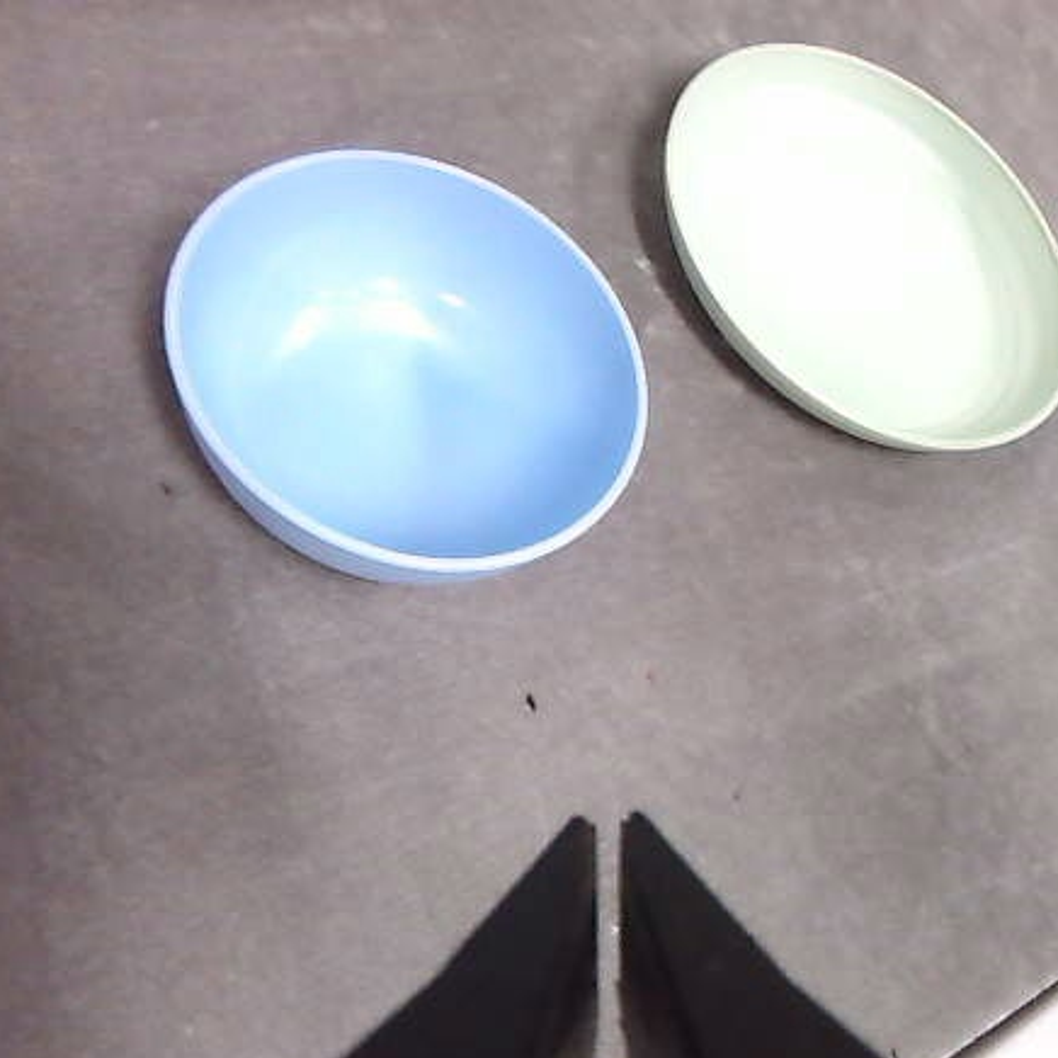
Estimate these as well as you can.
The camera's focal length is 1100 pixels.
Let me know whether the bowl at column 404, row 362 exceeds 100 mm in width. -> yes
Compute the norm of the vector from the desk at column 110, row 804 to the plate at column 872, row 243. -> approximately 38.1 cm
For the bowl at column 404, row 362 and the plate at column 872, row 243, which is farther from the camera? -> the plate
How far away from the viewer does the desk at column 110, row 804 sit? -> approximately 28.4 cm
